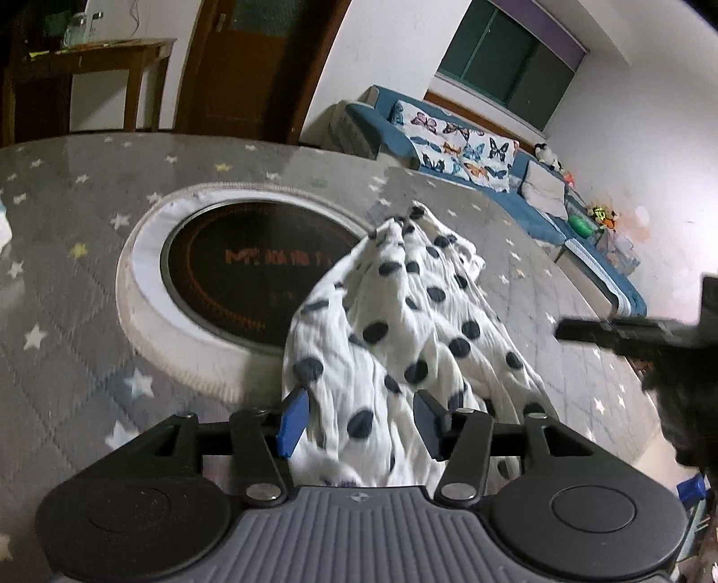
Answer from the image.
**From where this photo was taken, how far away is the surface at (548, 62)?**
241.9 cm

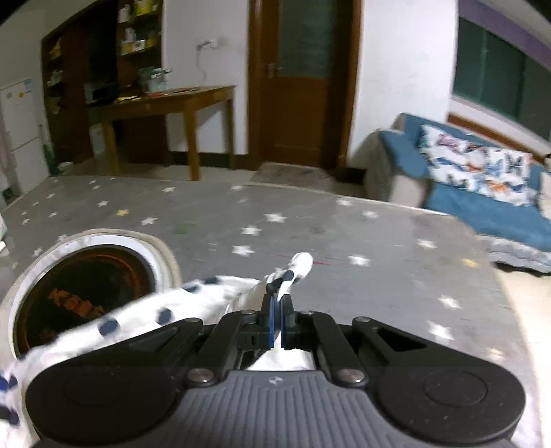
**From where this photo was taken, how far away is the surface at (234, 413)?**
4.2 cm

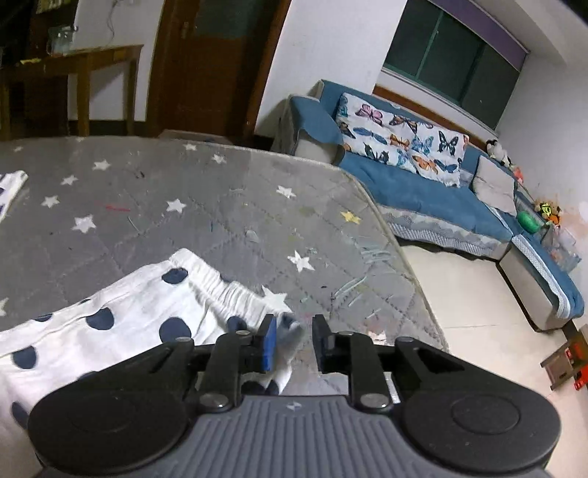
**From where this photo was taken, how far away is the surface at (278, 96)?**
174.7 cm

